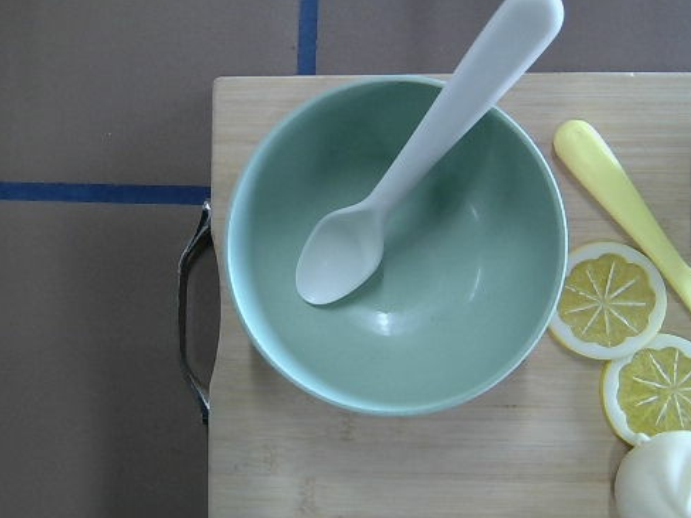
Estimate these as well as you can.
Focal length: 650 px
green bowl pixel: (456, 306)
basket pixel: Not in view.
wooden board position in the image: (429, 504)
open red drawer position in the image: Open red drawer not found.
